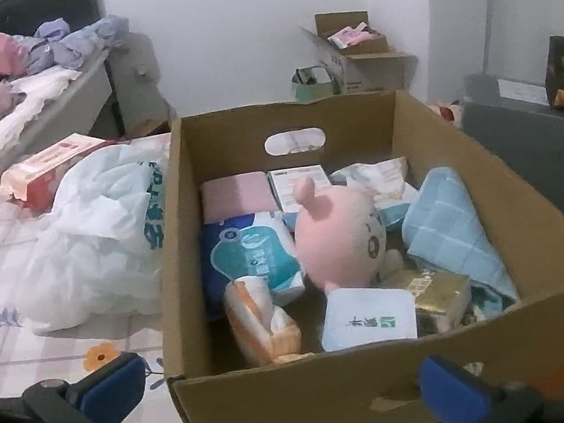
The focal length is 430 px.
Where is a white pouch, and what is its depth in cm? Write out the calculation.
Pixel: (370, 322)
Edge pixels: (323, 321), (415, 313)
Size in pixels = sqrt((415 - 323)^2 + (321 - 313)^2) = 92 px
True size ≈ 6.5 cm
Distance from the camera = focal length * true size / size in pixels = 430 * 6.5 / 92 = 30.4 cm
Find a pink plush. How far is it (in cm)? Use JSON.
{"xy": [343, 239], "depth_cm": 35.3}
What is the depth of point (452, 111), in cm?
154.7
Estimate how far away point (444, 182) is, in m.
0.396
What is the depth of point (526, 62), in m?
1.300
